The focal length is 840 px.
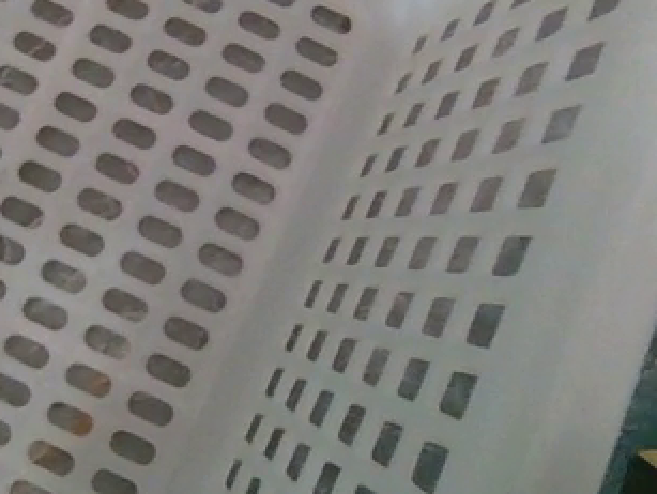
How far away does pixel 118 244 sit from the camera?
196 millimetres

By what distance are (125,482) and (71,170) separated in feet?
0.240

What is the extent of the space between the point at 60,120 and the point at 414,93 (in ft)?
0.274

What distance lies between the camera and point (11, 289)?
19.1cm

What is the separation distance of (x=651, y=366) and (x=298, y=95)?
0.111 meters

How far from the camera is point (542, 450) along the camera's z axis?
0.095m

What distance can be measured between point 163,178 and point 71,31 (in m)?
0.043

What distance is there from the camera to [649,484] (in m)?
0.091

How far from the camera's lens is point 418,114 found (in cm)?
17.8

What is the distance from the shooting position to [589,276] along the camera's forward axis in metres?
0.098

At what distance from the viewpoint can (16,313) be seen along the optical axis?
0.191 meters

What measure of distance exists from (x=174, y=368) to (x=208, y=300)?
1.8cm

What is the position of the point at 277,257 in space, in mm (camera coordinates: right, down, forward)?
(-12, 2, 201)

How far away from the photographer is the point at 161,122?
20.0 cm

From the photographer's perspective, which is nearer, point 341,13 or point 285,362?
point 285,362

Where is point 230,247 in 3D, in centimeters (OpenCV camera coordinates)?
(-2.4, 0.0, 20.0)

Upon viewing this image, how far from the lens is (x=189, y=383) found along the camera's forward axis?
195 mm

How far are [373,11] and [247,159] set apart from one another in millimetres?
49

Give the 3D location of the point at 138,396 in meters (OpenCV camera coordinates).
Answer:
(-0.044, 0.034, 0.193)
